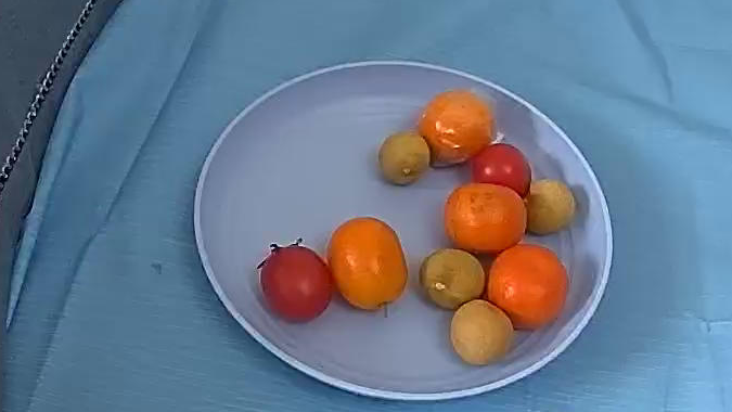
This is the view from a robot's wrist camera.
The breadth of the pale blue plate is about 19.5 cm.
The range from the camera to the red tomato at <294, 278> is 34.9 cm.
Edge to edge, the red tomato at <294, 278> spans 3.2 cm.
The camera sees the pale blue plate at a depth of 40.4 cm.
